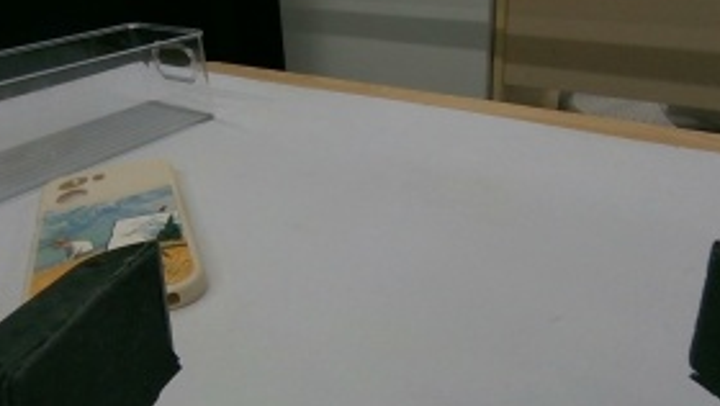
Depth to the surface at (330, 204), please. 34 cm
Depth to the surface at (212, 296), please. 27 cm
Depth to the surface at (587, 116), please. 50 cm
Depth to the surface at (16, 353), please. 6 cm
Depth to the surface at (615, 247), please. 28 cm
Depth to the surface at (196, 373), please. 22 cm
